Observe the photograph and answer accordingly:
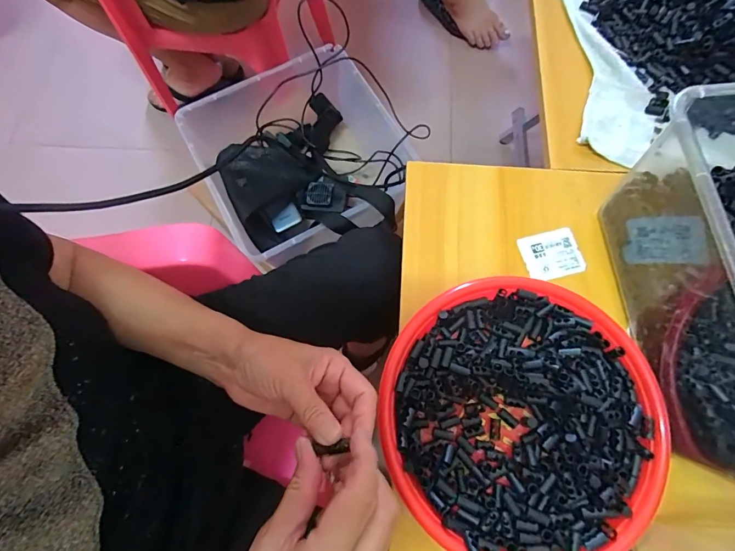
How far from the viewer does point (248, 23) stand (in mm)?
709

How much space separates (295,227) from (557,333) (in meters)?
0.45

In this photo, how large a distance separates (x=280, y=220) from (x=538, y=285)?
17.06 inches

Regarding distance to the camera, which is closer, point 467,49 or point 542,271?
point 542,271

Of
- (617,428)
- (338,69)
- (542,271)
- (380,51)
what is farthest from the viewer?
(380,51)

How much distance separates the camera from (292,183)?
0.67 meters

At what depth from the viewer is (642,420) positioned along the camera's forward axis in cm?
33.5

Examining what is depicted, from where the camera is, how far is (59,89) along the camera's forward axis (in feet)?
3.42

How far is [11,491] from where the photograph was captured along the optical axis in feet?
0.73

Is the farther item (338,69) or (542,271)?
(338,69)

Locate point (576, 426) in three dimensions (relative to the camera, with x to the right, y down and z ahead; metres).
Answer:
(0.182, 0.131, 0.337)

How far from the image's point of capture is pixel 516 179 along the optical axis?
0.43 metres

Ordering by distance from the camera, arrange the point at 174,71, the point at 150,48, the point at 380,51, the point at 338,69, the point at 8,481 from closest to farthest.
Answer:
1. the point at 8,481
2. the point at 338,69
3. the point at 150,48
4. the point at 174,71
5. the point at 380,51

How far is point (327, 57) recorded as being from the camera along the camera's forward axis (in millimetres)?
645

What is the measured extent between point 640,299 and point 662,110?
0.798 ft

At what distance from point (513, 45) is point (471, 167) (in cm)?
84.1

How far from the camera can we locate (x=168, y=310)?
33.4 cm

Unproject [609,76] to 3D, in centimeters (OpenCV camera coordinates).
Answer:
(28.8, -23.8, 46.2)

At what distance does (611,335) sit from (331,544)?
0.30 m

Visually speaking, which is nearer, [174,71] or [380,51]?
[174,71]

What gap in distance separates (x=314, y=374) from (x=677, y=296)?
328mm

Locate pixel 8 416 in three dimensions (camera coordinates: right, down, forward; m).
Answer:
(-0.214, 0.084, 0.231)

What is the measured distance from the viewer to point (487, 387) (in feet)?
1.18
